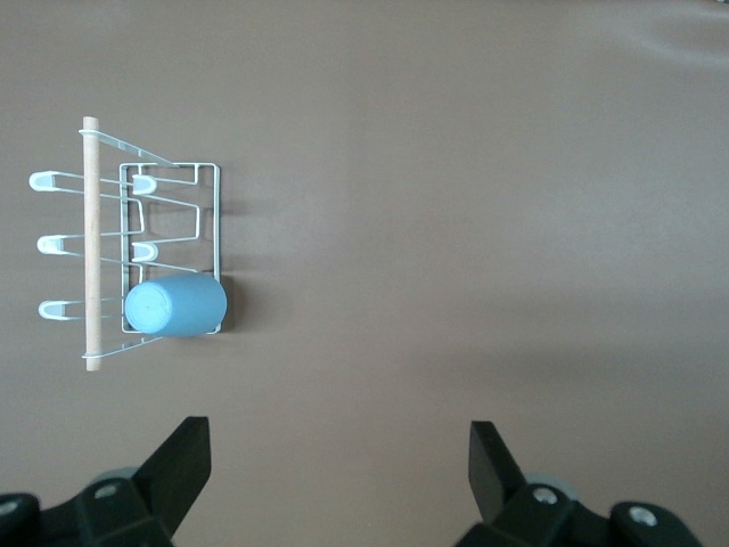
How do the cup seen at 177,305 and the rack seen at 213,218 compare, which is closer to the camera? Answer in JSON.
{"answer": "cup"}

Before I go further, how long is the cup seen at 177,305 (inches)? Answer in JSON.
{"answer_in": 4.6}

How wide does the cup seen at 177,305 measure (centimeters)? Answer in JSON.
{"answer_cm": 6.7}

